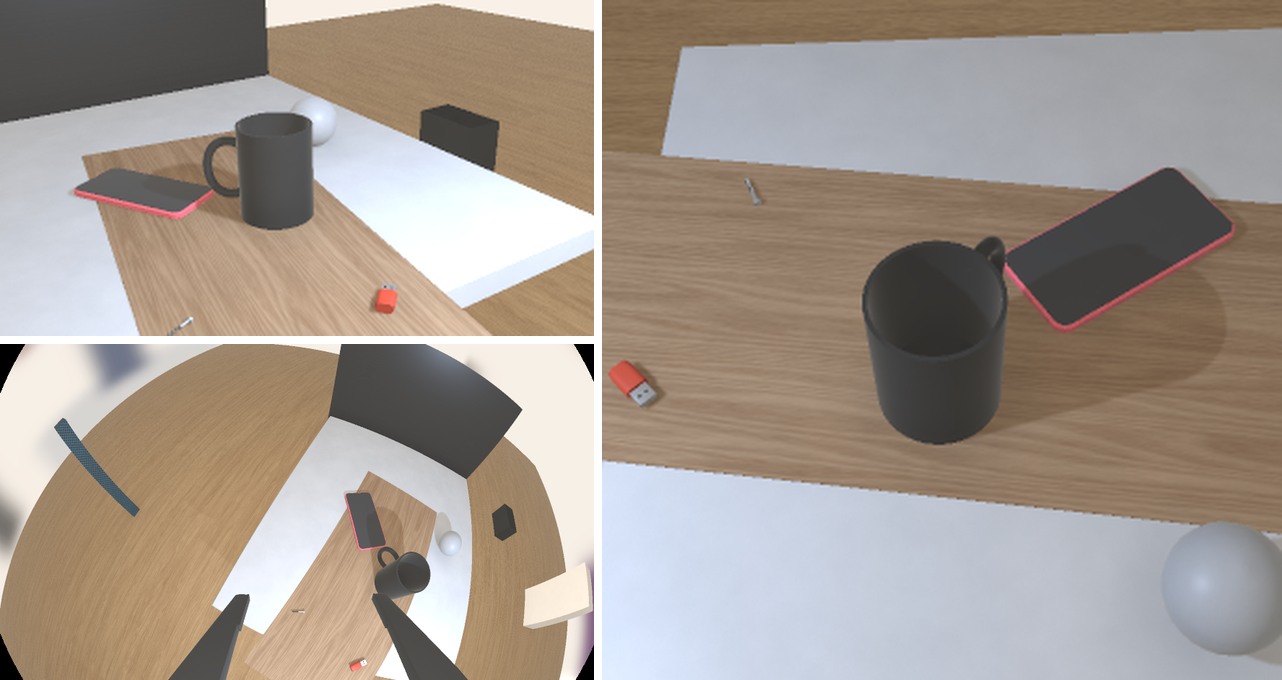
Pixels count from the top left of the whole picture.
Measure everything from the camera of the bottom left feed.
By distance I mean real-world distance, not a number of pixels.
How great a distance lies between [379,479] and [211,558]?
108.3 cm

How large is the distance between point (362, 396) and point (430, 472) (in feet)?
1.15

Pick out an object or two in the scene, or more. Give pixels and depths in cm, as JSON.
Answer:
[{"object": "mug", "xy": [408, 571], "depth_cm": 37.7}, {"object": "plug", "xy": [358, 664], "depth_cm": 29.8}, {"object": "ball", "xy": [450, 543], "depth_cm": 38.7}, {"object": "phone", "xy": [365, 520], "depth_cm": 46.1}]

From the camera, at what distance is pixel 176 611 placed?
38.68 inches

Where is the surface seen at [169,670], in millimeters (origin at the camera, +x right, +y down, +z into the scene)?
(-790, 974, 776)

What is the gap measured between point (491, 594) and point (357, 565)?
179.4 cm

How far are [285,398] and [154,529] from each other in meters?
1.97

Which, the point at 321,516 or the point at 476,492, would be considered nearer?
the point at 321,516

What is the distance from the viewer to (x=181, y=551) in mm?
1182

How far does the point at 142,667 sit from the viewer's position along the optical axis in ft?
2.44

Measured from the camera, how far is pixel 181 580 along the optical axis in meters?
1.09

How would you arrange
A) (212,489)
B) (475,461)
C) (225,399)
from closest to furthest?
(475,461)
(212,489)
(225,399)

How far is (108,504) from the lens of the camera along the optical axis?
132.4 cm

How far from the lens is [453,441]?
0.53 meters

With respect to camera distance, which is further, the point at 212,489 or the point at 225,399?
the point at 225,399

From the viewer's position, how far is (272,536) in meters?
0.44

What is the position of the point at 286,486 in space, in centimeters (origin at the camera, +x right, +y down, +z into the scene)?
(-2.6, -6.6, 51.1)

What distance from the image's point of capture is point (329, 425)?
0.65 metres
